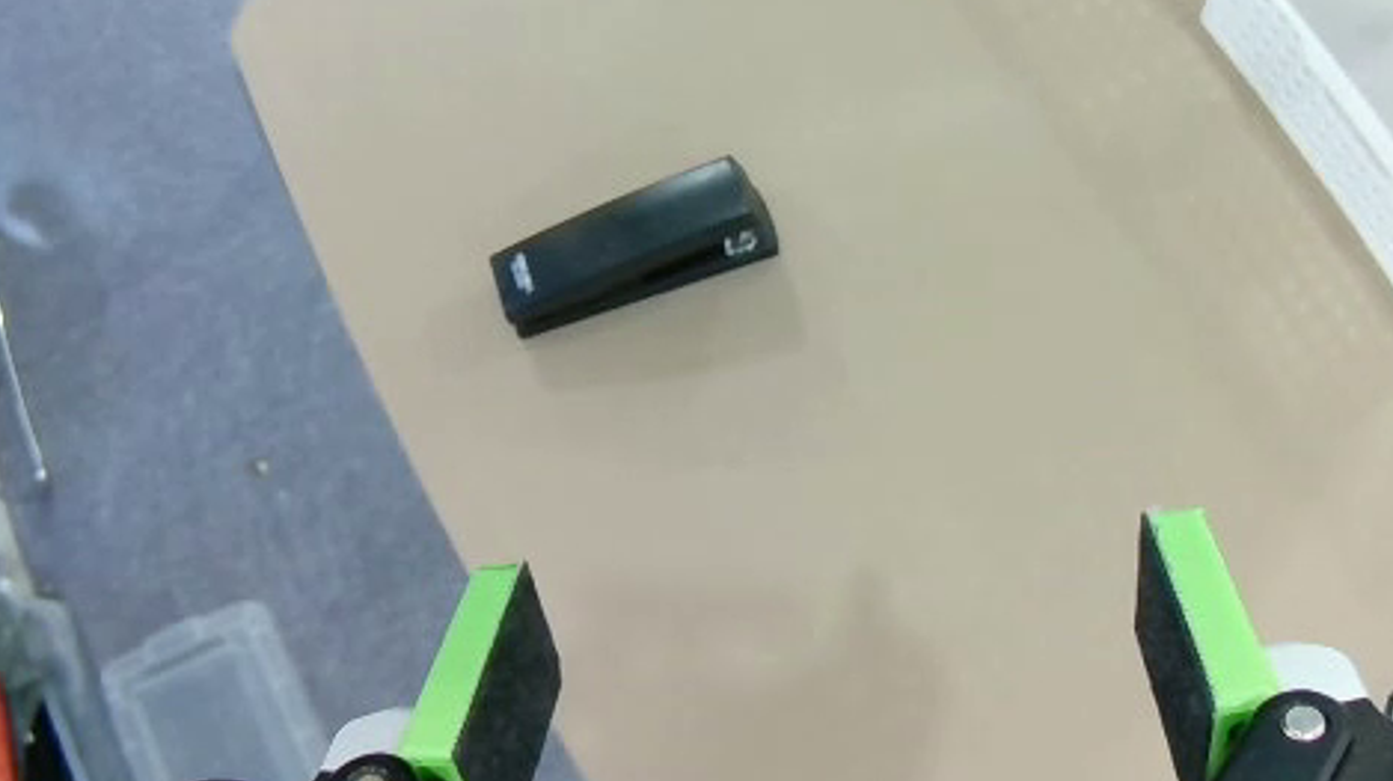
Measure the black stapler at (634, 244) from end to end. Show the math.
True span ≈ 11.5 cm
Opposite edges: (499, 290), (764, 201)
Span in the image = √((764 − 499)² + (290 − 201)²) = 280 px
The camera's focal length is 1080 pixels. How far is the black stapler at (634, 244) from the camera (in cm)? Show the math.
Distance = focal length × true span ÷ span in the image = 1080 × 11.5 ÷ 280 = 44.4 cm
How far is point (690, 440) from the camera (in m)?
0.45
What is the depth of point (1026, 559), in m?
0.43
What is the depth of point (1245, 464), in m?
0.43
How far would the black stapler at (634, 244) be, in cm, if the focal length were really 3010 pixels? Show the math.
Distance = focal length × true span ÷ span in the image = 3010 × 11.5 ÷ 280 = 123.6 cm
